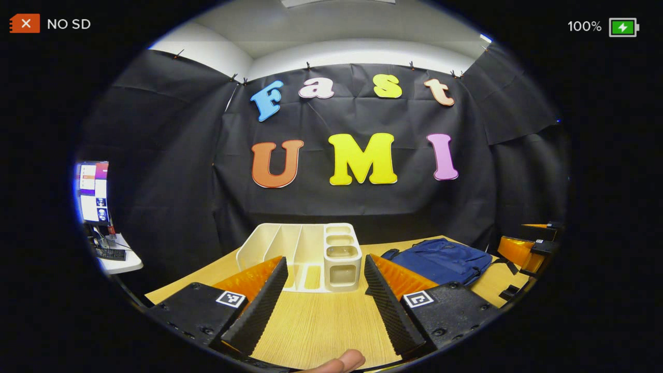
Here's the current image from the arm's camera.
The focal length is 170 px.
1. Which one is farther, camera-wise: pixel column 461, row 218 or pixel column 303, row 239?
Pixel column 461, row 218
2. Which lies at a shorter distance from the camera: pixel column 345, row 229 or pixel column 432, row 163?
Pixel column 345, row 229
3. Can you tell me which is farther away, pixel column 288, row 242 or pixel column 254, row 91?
Pixel column 254, row 91
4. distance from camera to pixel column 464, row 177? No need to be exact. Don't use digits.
Sixty-seven centimetres
